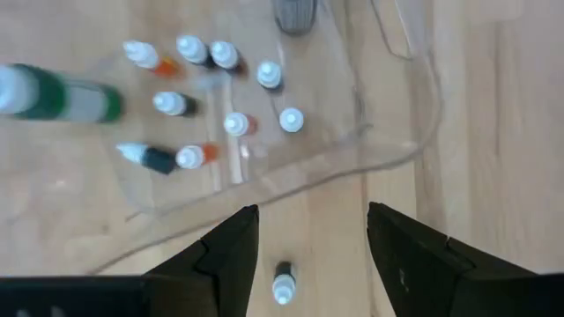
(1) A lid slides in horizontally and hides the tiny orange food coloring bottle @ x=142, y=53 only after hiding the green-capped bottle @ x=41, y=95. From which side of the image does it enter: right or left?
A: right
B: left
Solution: B
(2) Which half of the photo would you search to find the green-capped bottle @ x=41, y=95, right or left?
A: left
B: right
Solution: A
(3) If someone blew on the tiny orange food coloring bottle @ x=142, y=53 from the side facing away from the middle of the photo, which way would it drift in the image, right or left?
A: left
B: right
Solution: B
